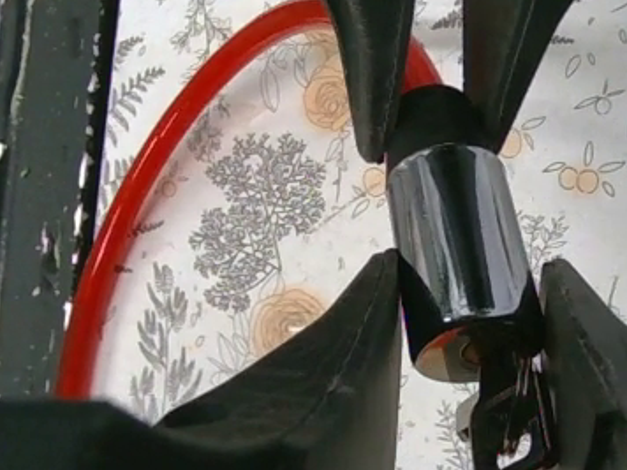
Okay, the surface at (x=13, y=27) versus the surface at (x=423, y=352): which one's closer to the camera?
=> That's the surface at (x=423, y=352).
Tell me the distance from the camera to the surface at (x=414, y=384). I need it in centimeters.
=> It's roughly 32.9 centimetres from the lens.
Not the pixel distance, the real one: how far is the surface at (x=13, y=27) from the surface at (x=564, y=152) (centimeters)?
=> approx 28.2 centimetres
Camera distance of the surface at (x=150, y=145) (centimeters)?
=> 35.8 centimetres, roughly.
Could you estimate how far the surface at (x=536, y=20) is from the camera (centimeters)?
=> 13.5 centimetres, roughly.
